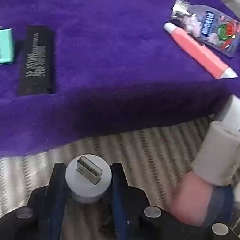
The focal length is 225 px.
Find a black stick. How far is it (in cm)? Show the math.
Location: (37, 60)
Endpoints: (21, 60), (52, 60)
Apparent span = 52 - 21 = 31 px
Actual span ≈ 2.2 cm
Distance from the camera = focal length * actual span / apparent span = 225 * 2.2 / 31 = 16.0 cm
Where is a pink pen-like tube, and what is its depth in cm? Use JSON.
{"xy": [200, 50], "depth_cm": 18.3}
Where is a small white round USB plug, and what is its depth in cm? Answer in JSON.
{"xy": [89, 178], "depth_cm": 10.6}
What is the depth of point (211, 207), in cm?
10.6
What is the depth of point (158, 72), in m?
0.18
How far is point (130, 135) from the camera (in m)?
0.15
